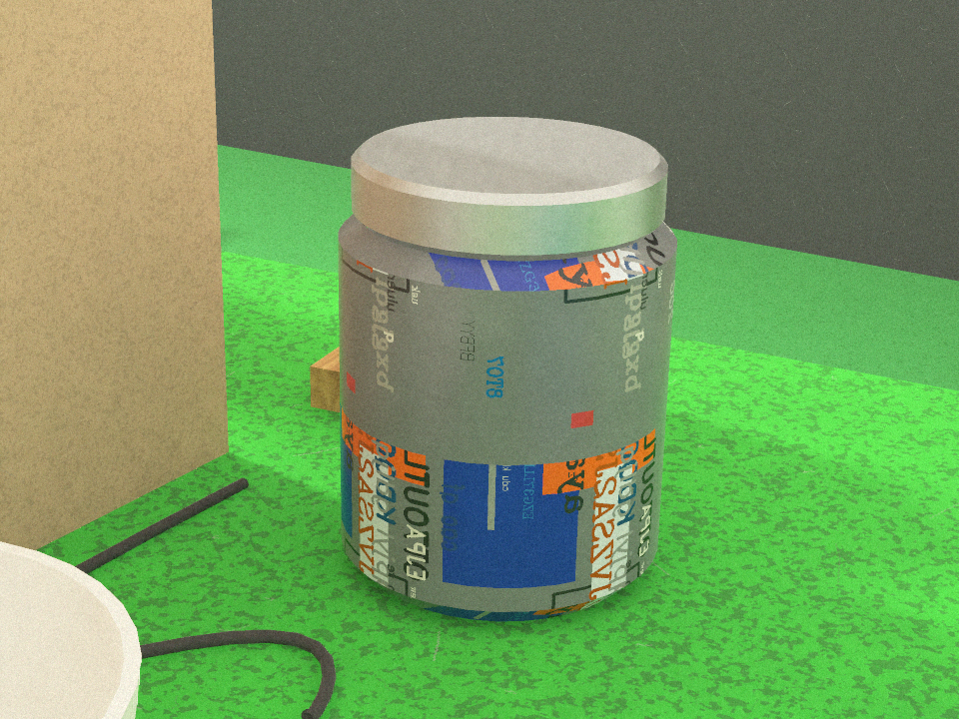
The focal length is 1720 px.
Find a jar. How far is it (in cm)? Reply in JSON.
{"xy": [503, 363], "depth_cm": 37.4}
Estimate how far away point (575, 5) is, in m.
3.681
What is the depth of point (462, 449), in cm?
38.3
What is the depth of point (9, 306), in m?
0.407
